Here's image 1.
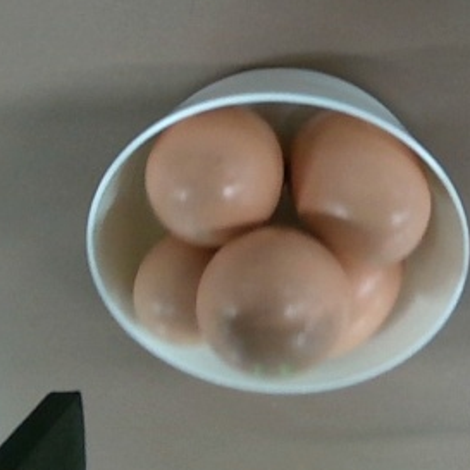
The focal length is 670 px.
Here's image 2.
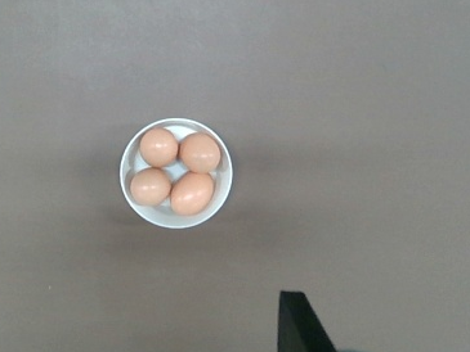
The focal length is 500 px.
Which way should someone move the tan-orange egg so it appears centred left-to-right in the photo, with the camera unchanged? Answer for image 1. left
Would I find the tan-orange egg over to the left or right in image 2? left
